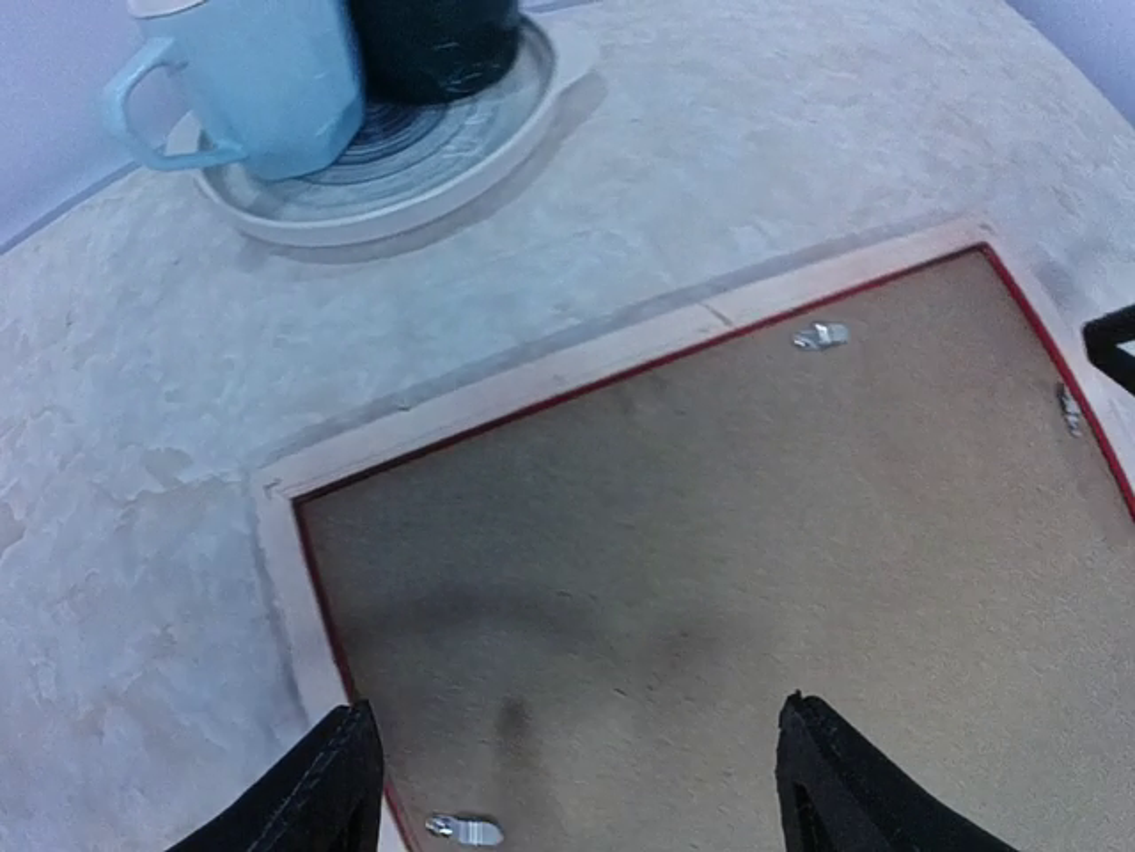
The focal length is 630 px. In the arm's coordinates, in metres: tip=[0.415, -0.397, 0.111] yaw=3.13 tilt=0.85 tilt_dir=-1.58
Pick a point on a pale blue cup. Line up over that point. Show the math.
Pale blue cup: pixel (266, 70)
Spot straight below the gripper: (578, 709)
Gap right in the picture ≈ -0.112 m
Gap up in the picture ≈ 0.213 m
Picture right, in the arm's axes = (cos(yaw), sin(yaw)) = (cos(3.13), sin(3.13)) = (-1.000, 0.012)
Picture up, in the arm's axes = (-sin(yaw), cos(yaw)) = (-0.012, -1.000)
Move = gap right × picture right + gap up × picture up = -0.112 × (-1.000, 0.012) + 0.213 × (-0.012, -1.000) = (0.109, -0.214) m
Goal = tip + move = (0.415, -0.397) + (0.109, -0.214) = (0.524, -0.611) m
Length of the move = √(0.109² + (-0.214)²) = 0.240 m
Lined up before moving (within 0.02 m)? 0.240 ≥ 0.02, so no
